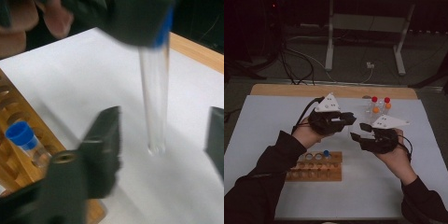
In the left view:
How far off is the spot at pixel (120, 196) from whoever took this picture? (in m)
Looks like 0.238 m.

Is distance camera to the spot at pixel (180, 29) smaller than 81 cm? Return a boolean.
False

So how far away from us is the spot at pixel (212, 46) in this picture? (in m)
Maybe 1.521 m.

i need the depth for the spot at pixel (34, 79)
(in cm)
Approximately 42.4 cm.

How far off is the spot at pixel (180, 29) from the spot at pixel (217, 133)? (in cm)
It's about 163.7 cm.

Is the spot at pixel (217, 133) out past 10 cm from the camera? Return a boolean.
False

